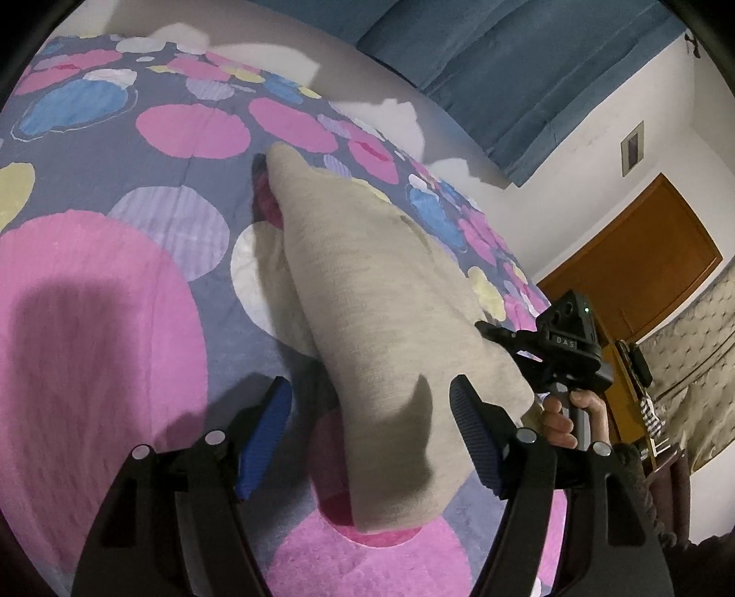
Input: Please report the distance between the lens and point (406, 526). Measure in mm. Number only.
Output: 91
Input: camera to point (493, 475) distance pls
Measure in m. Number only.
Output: 0.066
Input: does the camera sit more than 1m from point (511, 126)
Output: No
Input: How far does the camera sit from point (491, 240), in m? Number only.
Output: 0.725
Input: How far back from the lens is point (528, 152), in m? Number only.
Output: 0.791
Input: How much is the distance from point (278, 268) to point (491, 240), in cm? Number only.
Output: 70.5
